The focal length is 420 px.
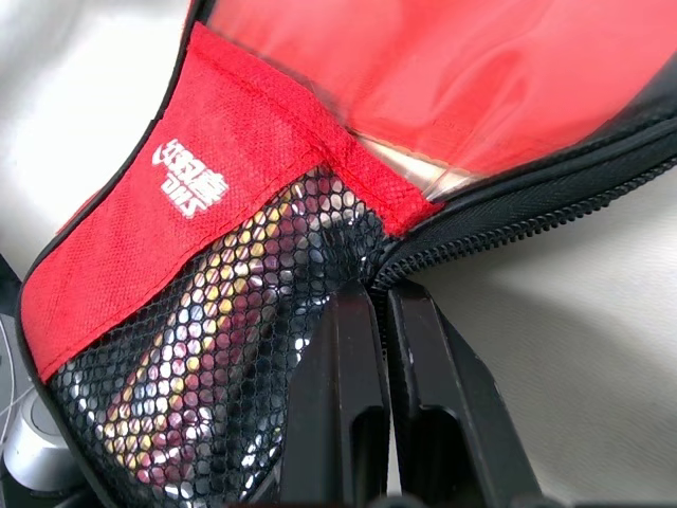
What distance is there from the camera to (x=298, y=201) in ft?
0.333

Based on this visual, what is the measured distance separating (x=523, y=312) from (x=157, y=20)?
0.200m

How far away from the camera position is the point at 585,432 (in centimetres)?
9.1

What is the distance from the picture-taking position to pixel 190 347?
0.346 feet

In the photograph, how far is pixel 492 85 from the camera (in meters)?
0.094

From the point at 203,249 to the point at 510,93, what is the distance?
8.2cm

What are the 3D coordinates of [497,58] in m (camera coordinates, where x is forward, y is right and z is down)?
(0.096, 0.038, -0.046)

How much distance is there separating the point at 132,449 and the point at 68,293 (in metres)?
0.055

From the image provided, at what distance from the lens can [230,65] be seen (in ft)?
0.404

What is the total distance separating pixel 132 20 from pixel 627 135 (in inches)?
8.70

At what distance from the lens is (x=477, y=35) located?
0.101 metres

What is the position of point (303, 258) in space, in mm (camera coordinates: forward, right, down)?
(99, -7, 1)

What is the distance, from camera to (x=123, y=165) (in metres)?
0.137

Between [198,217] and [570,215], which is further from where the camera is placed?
[198,217]

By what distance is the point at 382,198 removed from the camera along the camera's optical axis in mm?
93

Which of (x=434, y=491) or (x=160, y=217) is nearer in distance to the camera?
(x=434, y=491)

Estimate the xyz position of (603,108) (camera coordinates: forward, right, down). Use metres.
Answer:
(0.083, 0.054, -0.029)

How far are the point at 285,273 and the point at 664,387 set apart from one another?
0.086m

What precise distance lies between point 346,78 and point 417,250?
5.9cm

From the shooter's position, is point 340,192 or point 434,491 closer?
point 434,491

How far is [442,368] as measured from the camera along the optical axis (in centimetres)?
6.5
